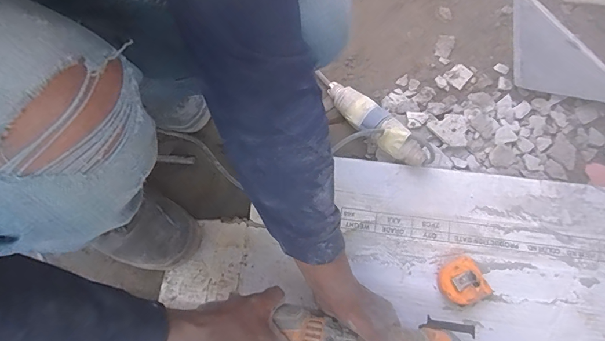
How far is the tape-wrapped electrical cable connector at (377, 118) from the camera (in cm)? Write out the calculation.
Opposite edges: (329, 83), (426, 160)
True size ≈ 18.8 cm
Size in the image = √((426 - 329)² + (160 - 83)²) = 124 px
Focal length ≈ 390 px
Distance = focal length × true size / size in the image = 390 × 18.8 / 124 = 59.1 cm
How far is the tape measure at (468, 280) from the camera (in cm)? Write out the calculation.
Opposite edges: (448, 261), (474, 303)
True size ≈ 6.8 cm
Size in the image = √((474 - 448)² + (303 - 261)²) = 49 px
Distance = focal length × true size / size in the image = 390 × 6.8 / 49 = 54.1 cm
